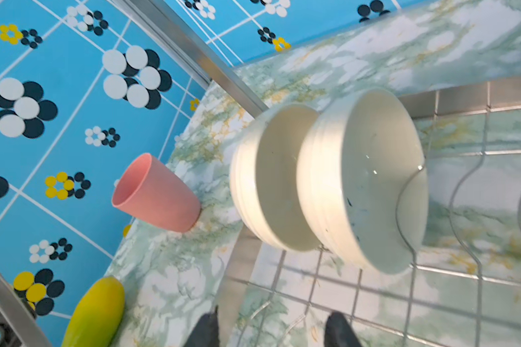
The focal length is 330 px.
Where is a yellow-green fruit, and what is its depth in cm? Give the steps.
Location: (99, 312)
Opposite edges: (71, 318), (113, 337)
Size in the image = √((113 - 71)² + (337 - 318)²) = 46 px
True size ≈ 6.0 cm
Distance = focal length · true size / size in the image = 330 · 6.0 / 46 = 43.0 cm
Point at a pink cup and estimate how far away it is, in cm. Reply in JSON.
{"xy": [152, 194], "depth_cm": 44.0}
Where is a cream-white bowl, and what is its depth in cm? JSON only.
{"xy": [367, 233], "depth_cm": 21.4}
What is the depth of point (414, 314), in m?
0.244
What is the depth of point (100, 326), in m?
0.442
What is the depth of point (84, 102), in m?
0.651
